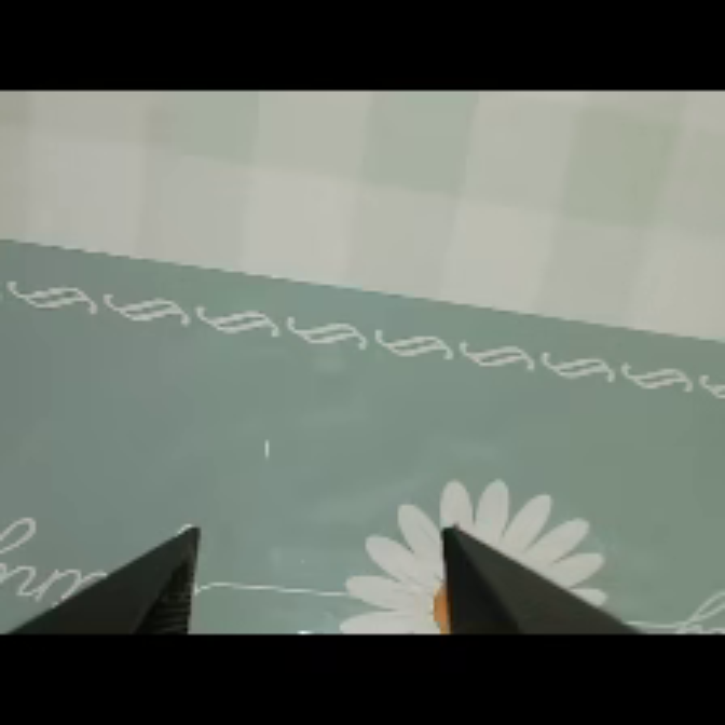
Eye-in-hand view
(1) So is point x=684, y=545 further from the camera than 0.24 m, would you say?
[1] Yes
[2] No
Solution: [1] Yes
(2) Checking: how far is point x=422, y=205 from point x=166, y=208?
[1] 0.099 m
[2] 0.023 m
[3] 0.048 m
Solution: [1] 0.099 m
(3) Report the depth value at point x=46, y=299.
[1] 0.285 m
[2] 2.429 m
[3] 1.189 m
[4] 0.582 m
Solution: [1] 0.285 m
